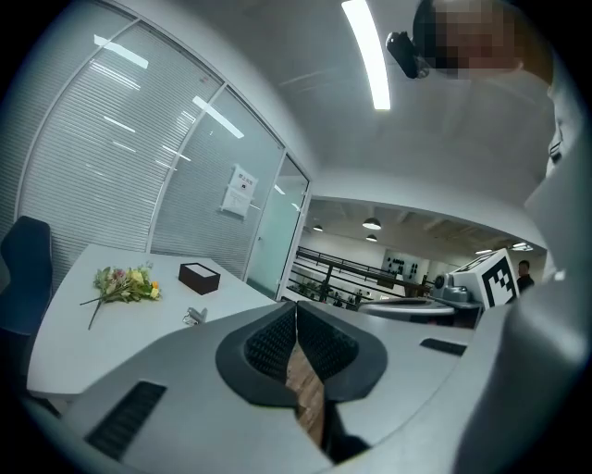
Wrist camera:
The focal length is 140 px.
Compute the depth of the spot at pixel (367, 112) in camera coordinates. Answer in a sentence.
The depth is 1.76 metres.

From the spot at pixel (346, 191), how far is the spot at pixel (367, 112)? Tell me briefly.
Looks like 1.47 metres.

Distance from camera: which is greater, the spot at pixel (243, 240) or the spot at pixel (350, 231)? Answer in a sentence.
The spot at pixel (350, 231) is further.

